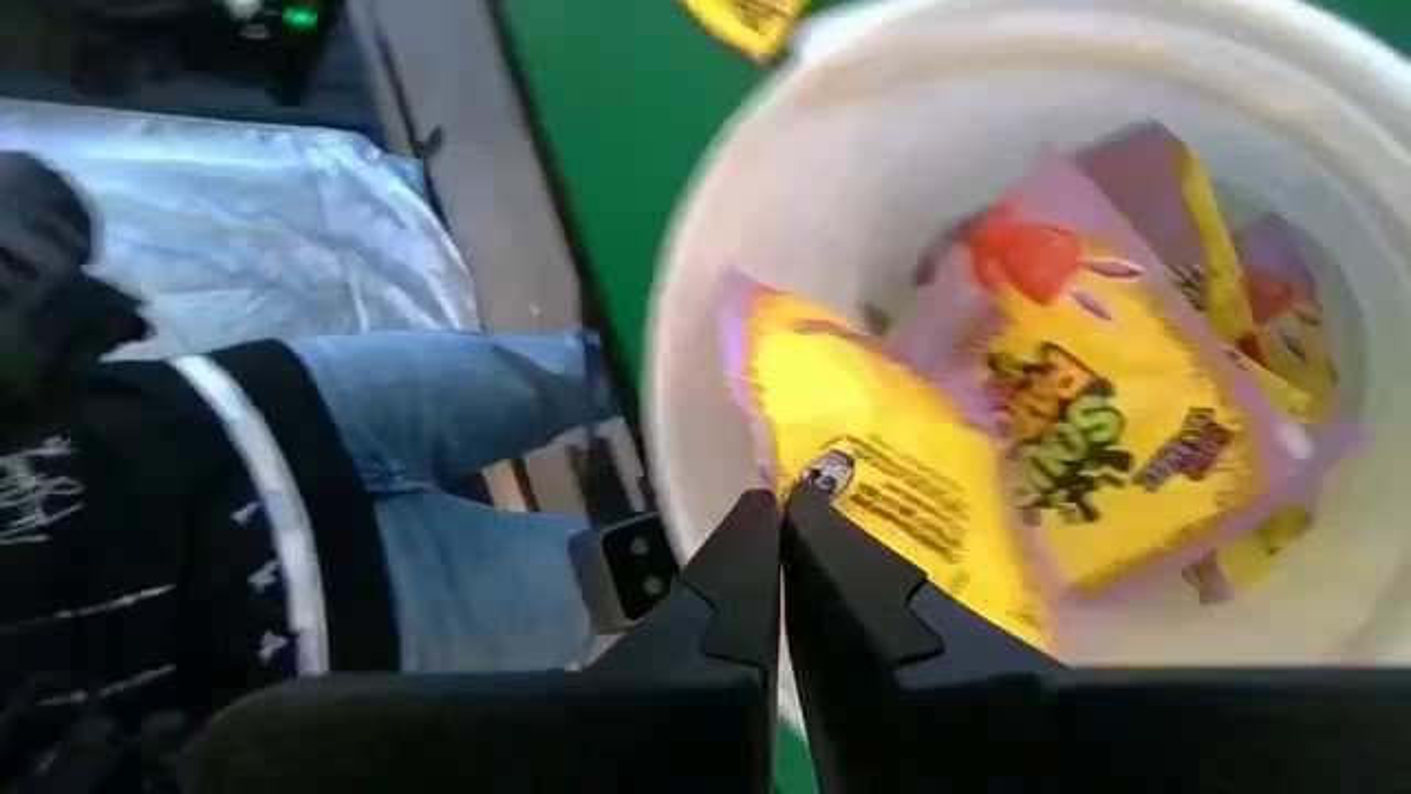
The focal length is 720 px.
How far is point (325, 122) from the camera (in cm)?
203.4
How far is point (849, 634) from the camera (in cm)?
6.8
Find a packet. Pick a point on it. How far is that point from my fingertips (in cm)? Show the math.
Where the fingertips would meet: pixel (787, 518), depth ≈ 10.9 cm
Packet: pixel (1154, 453), depth ≈ 14.1 cm
Ahead = object depth - fingertip depth = 14.1 - 10.9 = 3.2 cm
Right of the fingertips ≈ 7.5 cm
Down from the fingertips ≈ -0.7 cm
Straight-line distance = √(ahead² + right² + down²) = √(3.2² + 7.5² + (-0.7)²) = 8.2 cm
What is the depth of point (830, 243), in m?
0.173
